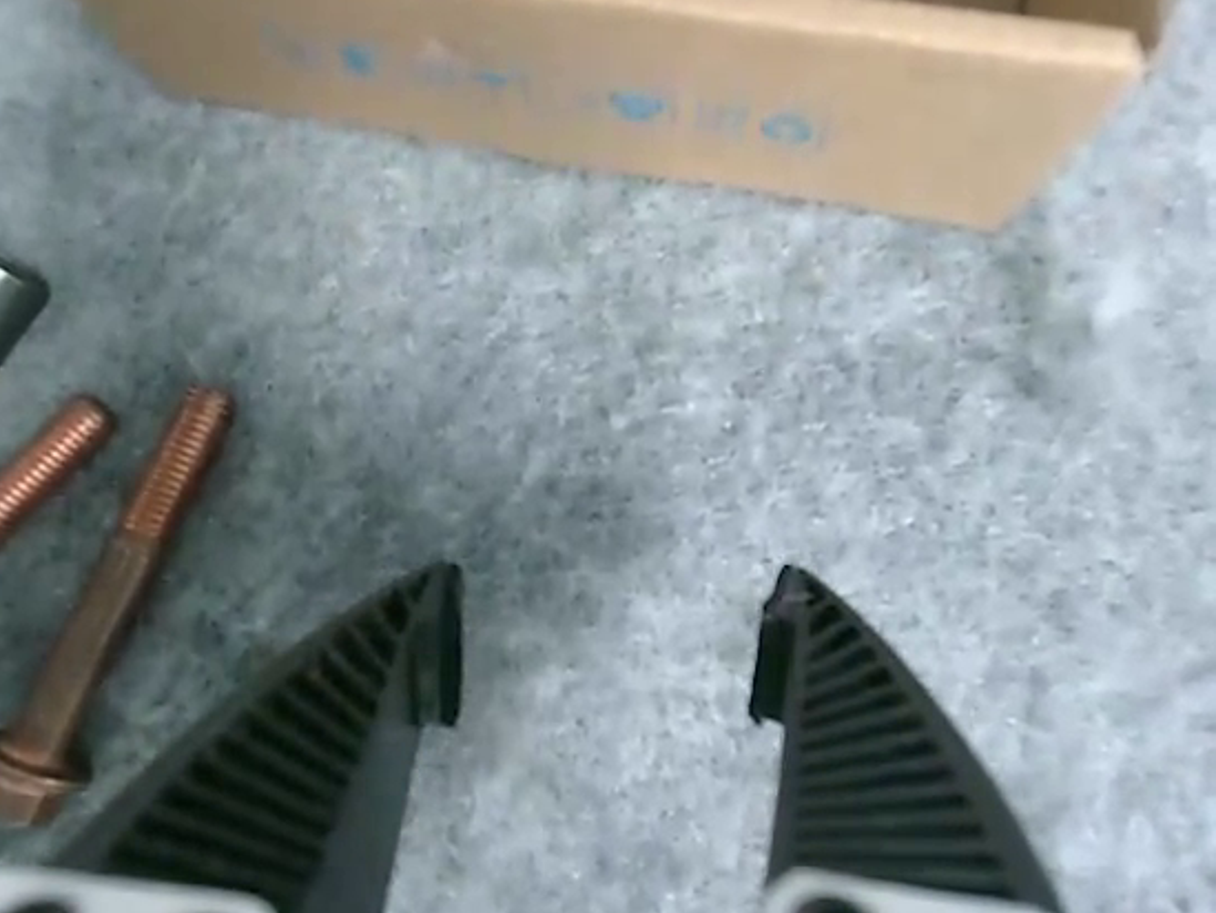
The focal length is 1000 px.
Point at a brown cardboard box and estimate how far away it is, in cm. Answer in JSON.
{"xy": [889, 40], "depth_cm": 12.2}
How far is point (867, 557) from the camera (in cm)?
15.8
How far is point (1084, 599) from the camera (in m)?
0.15
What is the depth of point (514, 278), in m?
0.17
